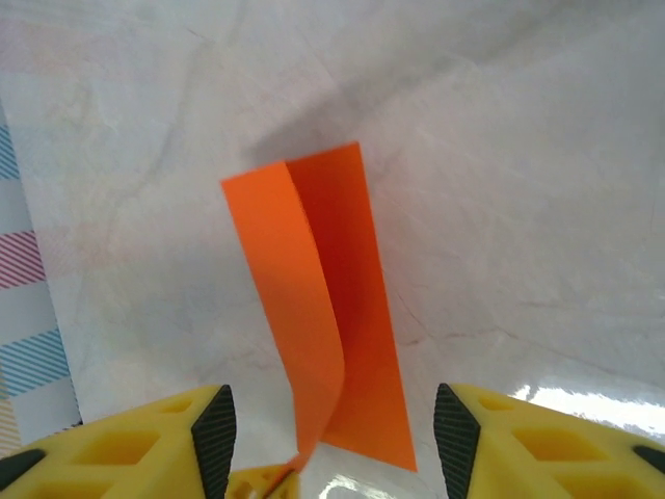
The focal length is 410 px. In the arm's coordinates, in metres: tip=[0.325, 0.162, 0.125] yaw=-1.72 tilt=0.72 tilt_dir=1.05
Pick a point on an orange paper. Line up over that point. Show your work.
Orange paper: at (301, 212)
Where the gripper would land: (499, 283)
Offset right in the image ~ -0.111 m
Offset up in the image ~ 0.025 m
Image right, in the arm's axes = (cos(yaw), sin(yaw)) = (cos(-1.72), sin(-1.72)) = (-0.149, -0.989)
Image up, in the arm's axes = (-sin(yaw), cos(yaw)) = (0.989, -0.149)
Move = offset right * image right + offset up * image up = -0.111 * (-0.149, -0.989) + 0.025 * (0.989, -0.149) = (0.041, 0.106) m
Goal = tip + move = (0.325, 0.162) + (0.041, 0.106) = (0.366, 0.268) m
Length of the move = sqrt(0.041**2 + 0.106**2) = 0.114 m
Lined up before the move (within 0.02 m)? 0.114 >= 0.02, so no
